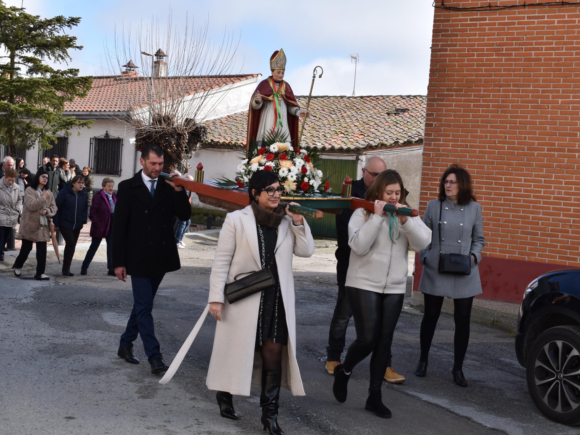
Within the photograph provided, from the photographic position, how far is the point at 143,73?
17.3 m

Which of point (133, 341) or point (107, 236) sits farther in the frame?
point (107, 236)

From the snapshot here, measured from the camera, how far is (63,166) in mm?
13869

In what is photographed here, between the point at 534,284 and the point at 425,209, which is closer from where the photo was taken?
the point at 534,284

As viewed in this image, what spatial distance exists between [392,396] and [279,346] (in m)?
1.47

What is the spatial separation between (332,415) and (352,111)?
819 inches

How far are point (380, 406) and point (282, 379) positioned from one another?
801 millimetres

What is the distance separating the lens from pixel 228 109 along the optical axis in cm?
2601

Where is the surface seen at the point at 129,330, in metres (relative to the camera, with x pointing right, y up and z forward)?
(-1.44, -1.01, 5.71)

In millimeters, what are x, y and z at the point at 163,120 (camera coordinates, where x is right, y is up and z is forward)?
(-3225, 2467, 16268)

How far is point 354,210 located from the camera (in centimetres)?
540

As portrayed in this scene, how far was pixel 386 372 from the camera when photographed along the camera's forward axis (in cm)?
568

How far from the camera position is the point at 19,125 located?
20.5 meters

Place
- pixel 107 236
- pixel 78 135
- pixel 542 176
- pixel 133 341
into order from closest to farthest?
pixel 133 341 < pixel 542 176 < pixel 107 236 < pixel 78 135

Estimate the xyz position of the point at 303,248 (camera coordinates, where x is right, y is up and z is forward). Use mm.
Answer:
(92, -210, 4396)

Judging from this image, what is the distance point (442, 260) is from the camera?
18.7ft

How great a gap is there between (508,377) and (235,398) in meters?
2.72

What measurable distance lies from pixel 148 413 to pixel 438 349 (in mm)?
3596

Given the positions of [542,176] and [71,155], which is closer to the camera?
[542,176]

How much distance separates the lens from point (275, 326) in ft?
14.1

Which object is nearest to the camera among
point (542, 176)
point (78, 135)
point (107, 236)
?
point (542, 176)

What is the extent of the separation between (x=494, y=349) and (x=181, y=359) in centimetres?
402

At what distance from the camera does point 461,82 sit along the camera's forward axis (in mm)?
9145
